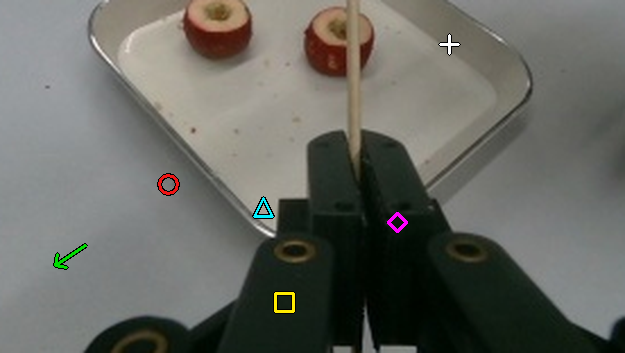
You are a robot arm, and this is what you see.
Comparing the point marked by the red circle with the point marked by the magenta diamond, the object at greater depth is the point marked by the red circle.
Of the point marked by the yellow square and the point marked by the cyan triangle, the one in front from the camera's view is the point marked by the yellow square.
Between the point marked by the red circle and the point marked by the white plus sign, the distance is 15.1 cm.
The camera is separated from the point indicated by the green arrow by 15.5 cm.
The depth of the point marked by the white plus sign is 24.0 cm.
